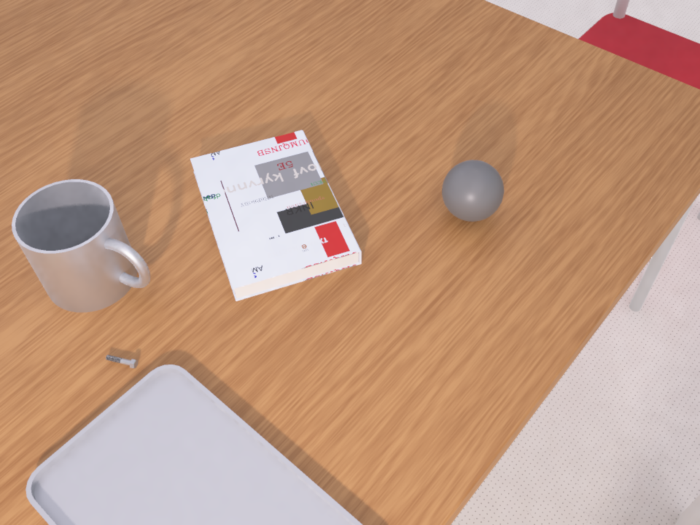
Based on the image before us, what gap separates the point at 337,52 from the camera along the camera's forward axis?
0.945m

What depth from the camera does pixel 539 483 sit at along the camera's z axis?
5.069 feet

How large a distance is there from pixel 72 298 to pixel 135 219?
124 millimetres

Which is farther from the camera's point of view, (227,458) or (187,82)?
(187,82)

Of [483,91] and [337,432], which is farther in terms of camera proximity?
[483,91]

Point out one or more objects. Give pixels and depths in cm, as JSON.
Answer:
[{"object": "book", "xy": [273, 214], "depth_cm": 74.7}, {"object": "mug", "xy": [87, 263], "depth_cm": 65.3}]

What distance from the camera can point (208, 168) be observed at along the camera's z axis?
2.592 feet

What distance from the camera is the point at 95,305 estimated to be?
2.286 feet

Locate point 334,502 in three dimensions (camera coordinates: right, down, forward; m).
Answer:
(-0.012, 0.185, 0.573)

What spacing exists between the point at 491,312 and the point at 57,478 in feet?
1.312

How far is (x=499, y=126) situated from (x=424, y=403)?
0.367 meters

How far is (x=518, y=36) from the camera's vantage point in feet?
3.141

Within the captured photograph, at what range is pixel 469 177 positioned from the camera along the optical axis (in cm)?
71.8

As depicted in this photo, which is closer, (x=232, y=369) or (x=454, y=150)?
(x=232, y=369)

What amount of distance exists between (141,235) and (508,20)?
22.03 inches

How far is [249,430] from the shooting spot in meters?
0.611

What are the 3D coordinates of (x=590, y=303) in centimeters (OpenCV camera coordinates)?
(22.6, 3.9, 69.5)

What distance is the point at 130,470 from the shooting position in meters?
0.600
